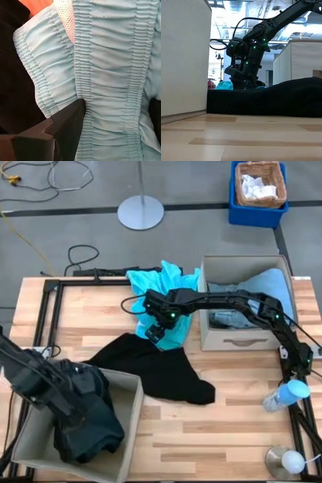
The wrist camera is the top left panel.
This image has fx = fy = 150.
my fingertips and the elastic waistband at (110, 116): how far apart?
about 1.2 cm

